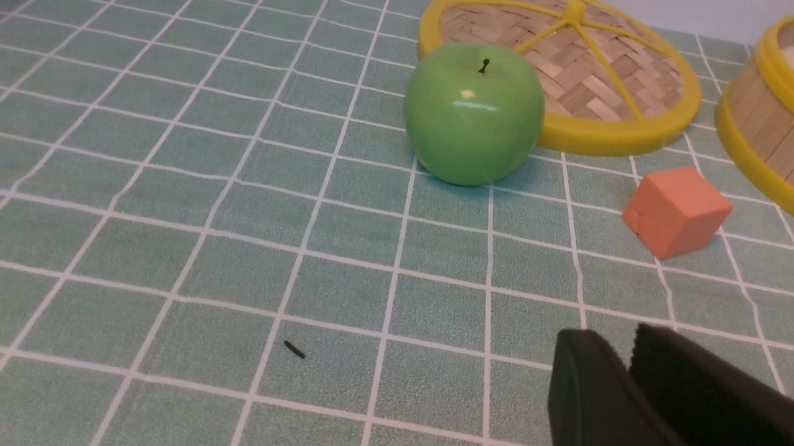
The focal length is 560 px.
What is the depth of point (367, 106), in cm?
36.8
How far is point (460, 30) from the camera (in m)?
0.417
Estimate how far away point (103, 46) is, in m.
0.367
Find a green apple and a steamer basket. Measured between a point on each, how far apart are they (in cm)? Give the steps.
Green apple: at (472, 106), depth ≈ 28.0 cm
Steamer basket: at (618, 81), depth ≈ 39.2 cm
Difference in the image plane ≈ 12.3 cm
Depth difference = 39.2 − 28.0 = 11.2 cm
Distance = √(difference in the image plane² + depth difference²) = √(12.3² + 11.2²) = 16.6 cm
